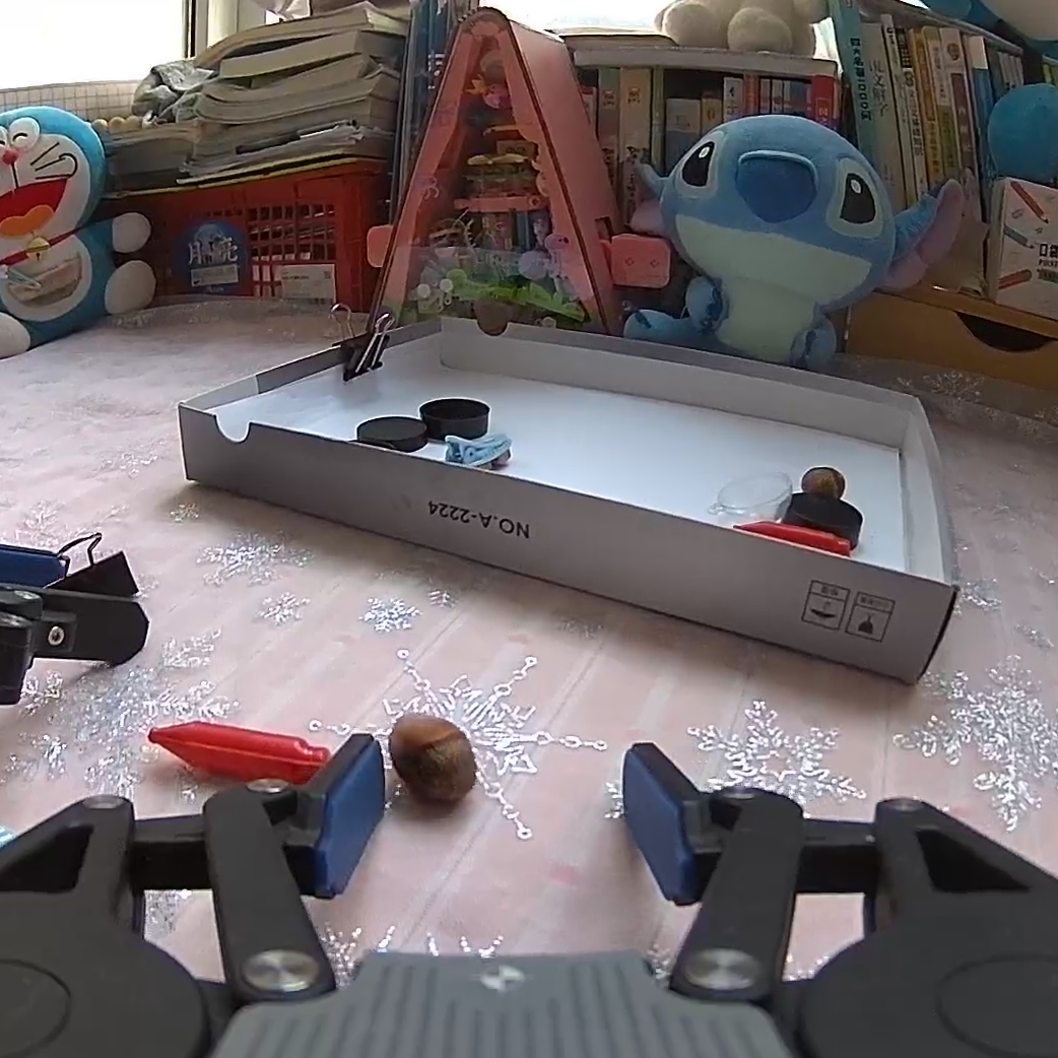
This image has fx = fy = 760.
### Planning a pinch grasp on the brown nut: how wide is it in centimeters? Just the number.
2

